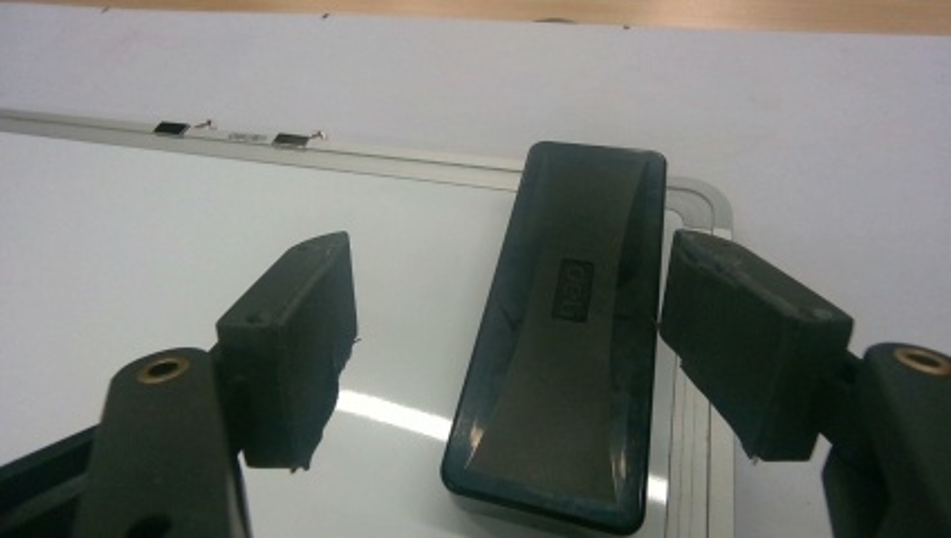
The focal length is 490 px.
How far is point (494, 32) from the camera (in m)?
0.300
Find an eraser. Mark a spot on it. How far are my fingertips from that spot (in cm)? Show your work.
Where the fingertips would meet: at (513, 297), depth: about 11.2 cm
Eraser: at (568, 337), depth: about 13.8 cm
Forward = object depth - fingertip depth = 13.8 - 11.2 = 2.6 cm
Right of the fingertips: about 1.8 cm
Down from the fingertips: about 1.3 cm
Total distance = sqrt(forward^2 + right^2 + down^2) = sqrt(2.6^2 + 1.8^2 + 1.3^2) = 3.4 cm
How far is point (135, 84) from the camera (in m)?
0.313
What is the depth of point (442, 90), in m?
0.272
